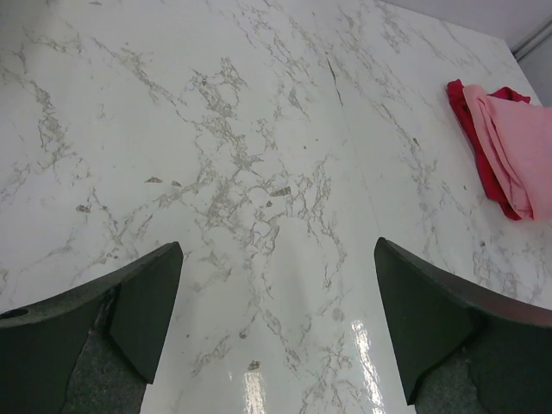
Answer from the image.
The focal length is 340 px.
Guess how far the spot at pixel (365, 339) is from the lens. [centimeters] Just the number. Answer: 31.8
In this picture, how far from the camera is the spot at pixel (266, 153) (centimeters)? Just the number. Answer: 36.8
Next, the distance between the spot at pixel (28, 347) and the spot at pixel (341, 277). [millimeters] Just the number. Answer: 301
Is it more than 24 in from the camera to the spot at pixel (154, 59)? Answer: Nope.
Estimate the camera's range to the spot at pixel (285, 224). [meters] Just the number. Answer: 0.339
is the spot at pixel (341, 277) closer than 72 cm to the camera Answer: Yep.
